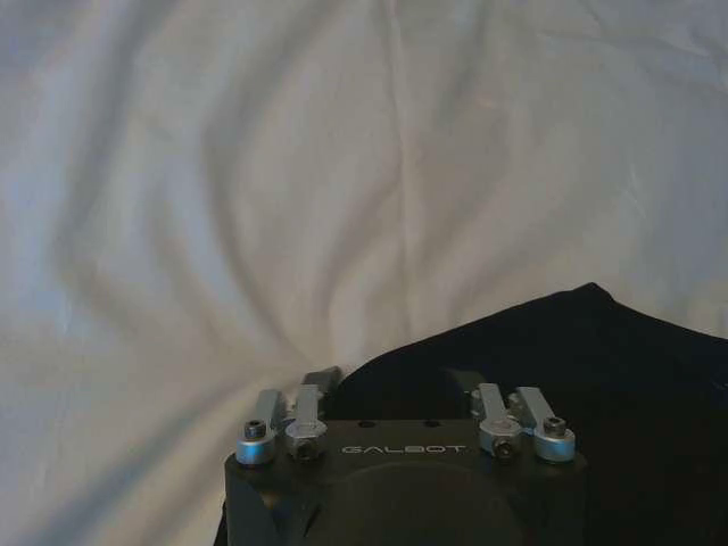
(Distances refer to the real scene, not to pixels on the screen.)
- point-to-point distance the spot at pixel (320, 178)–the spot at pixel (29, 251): 148 millimetres
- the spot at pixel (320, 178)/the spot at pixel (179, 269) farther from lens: the spot at pixel (320, 178)
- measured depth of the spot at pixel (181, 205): 233 millimetres
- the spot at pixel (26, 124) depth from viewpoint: 237 millimetres
